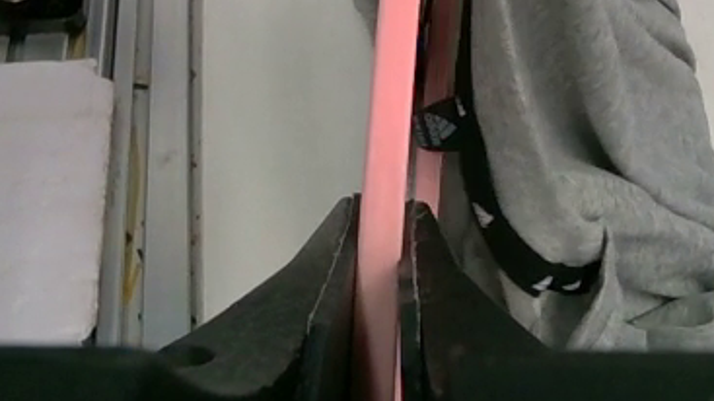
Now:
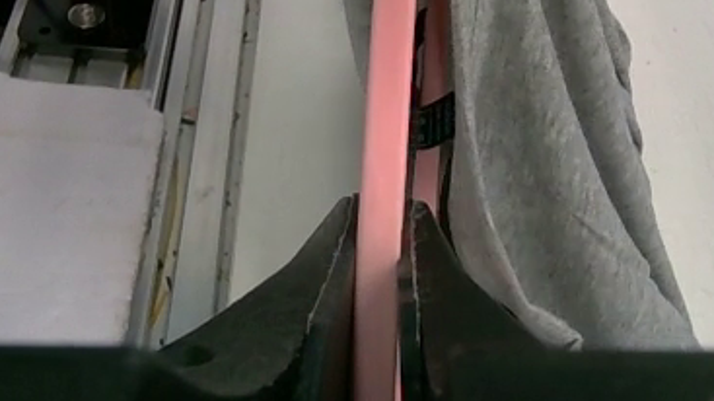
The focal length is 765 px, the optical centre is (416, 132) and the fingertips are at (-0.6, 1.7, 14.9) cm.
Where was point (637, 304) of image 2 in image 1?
[648, 225]
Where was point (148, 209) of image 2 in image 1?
[108, 181]
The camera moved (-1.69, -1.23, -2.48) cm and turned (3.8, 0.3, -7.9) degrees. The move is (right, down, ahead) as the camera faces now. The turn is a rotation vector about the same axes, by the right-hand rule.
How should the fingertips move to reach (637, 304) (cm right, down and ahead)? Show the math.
Same point in image 1: (648, 225)
Lens distortion: small
With the camera's turn undone = (648, 225) rotated by (-3.8, -0.3, 7.9) degrees = (628, 308)
Disparity in x = 628 - 637 = -9 px, too small to triangulate
Depth ≈ 27.7 cm
Right of the camera = (x - centre x) · depth / focal length = (637 - 416) · 27.7 / 765 = 8.0 cm
Down from the camera = (y - centre y) · depth / focal length = (304 - 132) · 27.7 / 765 = 6.2 cm
From the fingertips = (right, down, depth) - fingertips = (8.0, 6.2, 27.7) - (-0.6, 1.7, 14.9) = (8.6, 4.5, 12.8) cm
Is that point where the fingertips would close? no
